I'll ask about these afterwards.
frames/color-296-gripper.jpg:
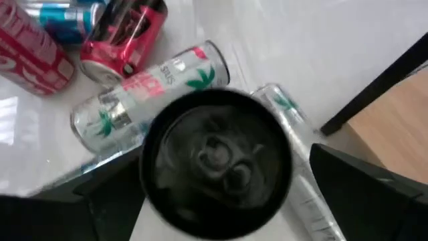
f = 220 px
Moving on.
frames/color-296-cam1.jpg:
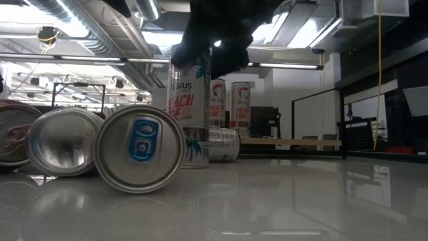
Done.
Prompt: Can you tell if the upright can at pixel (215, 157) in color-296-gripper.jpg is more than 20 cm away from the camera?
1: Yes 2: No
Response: 2: No

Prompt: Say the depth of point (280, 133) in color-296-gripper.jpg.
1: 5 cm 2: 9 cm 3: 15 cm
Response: 2: 9 cm

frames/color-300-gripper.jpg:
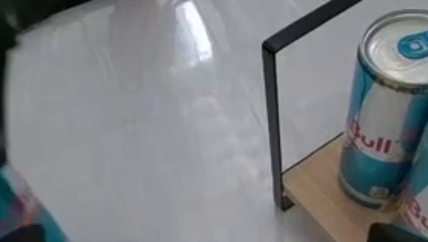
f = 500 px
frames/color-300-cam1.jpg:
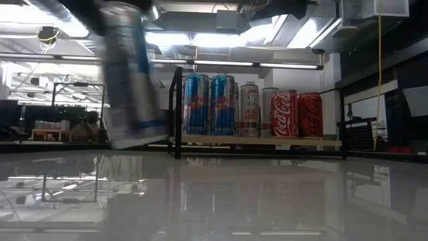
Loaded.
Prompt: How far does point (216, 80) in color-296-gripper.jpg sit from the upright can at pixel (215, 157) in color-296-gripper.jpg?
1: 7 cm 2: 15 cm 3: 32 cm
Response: 2: 15 cm

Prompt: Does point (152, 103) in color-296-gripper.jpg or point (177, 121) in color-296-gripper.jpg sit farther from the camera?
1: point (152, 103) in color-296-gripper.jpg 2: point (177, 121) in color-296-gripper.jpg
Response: 1: point (152, 103) in color-296-gripper.jpg

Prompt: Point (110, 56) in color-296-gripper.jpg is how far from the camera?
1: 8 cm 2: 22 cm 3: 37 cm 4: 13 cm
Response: 2: 22 cm

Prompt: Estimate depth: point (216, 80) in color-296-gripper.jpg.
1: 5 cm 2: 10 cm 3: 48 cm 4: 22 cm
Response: 4: 22 cm

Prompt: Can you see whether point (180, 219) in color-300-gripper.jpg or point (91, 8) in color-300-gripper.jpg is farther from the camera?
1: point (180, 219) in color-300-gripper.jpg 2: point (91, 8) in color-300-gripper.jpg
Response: 2: point (91, 8) in color-300-gripper.jpg

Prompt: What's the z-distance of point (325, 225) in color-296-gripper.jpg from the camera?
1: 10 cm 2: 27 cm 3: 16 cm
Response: 3: 16 cm

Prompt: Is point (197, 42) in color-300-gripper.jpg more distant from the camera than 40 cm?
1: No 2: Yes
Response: 2: Yes

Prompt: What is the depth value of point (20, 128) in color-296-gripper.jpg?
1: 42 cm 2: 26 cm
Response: 2: 26 cm

